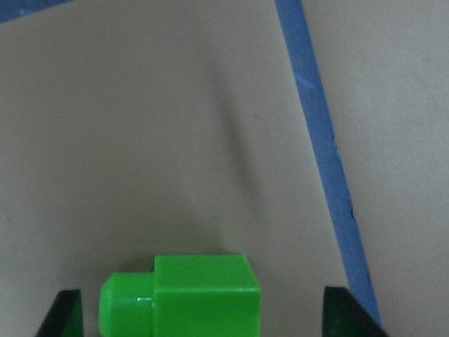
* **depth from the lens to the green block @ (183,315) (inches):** 6
